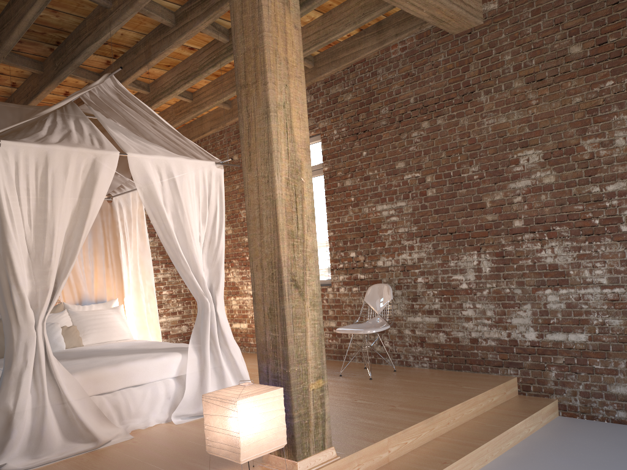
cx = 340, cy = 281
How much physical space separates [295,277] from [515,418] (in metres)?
2.28

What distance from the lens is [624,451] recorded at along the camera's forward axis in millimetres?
3726

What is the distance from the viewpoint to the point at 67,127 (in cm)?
408

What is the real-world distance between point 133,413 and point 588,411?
143 inches

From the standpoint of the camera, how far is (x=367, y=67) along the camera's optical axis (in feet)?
18.9

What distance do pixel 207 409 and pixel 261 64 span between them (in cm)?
187

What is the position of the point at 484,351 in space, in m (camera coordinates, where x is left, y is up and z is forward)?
(-1.35, -0.65, 5.05)

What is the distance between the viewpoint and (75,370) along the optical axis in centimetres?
401

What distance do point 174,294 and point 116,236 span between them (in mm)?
2070

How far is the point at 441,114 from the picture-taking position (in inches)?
204

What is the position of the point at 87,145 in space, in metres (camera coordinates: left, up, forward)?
(1.83, 0.99, 3.90)

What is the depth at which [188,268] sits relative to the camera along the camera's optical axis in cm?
442

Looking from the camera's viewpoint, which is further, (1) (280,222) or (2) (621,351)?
(2) (621,351)

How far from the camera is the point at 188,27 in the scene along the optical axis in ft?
15.6

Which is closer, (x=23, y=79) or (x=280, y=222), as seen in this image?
(x=280, y=222)

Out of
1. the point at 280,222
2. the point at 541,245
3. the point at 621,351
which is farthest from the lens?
the point at 541,245

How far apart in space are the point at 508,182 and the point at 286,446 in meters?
3.08

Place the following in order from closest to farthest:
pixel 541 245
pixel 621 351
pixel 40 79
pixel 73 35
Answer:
1. pixel 621 351
2. pixel 541 245
3. pixel 73 35
4. pixel 40 79

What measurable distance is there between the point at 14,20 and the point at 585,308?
5212 millimetres

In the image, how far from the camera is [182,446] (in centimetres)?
361

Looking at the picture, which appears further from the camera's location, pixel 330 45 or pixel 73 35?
pixel 330 45

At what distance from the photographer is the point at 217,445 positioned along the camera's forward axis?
282 cm

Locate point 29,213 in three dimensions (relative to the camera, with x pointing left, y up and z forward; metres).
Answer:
(2.08, 0.45, 3.61)
